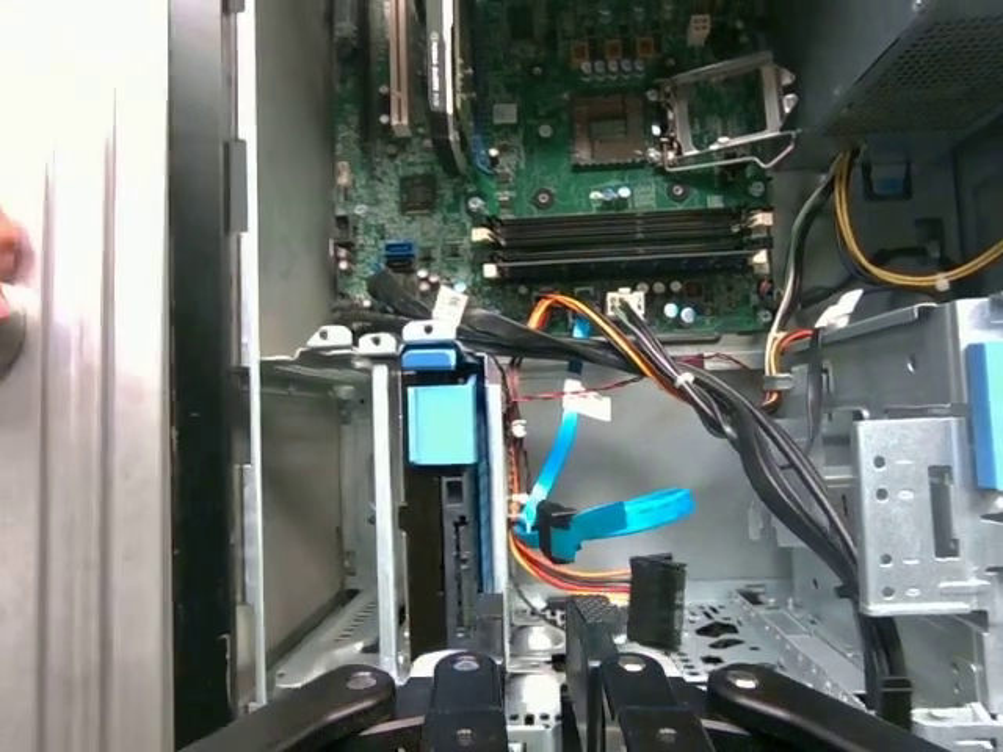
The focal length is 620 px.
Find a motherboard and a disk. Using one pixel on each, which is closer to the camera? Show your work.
Motherboard: at (611, 141), depth ~ 35.5 cm
Disk: at (442, 472), depth ~ 21.4 cm
Comparison: 21.4 < 35.5
Closer: disk
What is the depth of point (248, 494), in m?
0.203
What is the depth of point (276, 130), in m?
0.289
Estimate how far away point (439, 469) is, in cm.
21.4
